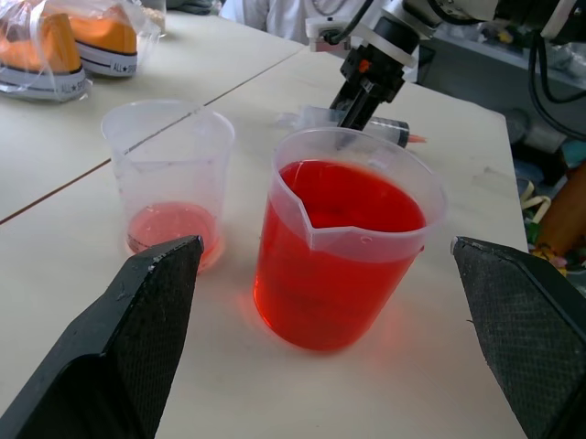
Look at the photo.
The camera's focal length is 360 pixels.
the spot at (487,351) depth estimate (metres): 0.084
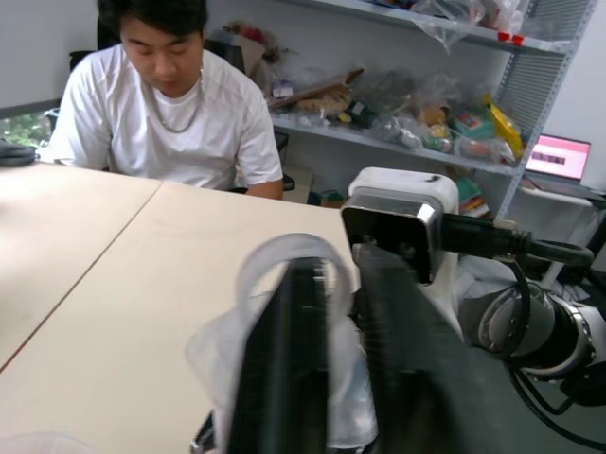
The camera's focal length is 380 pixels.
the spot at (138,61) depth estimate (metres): 0.732
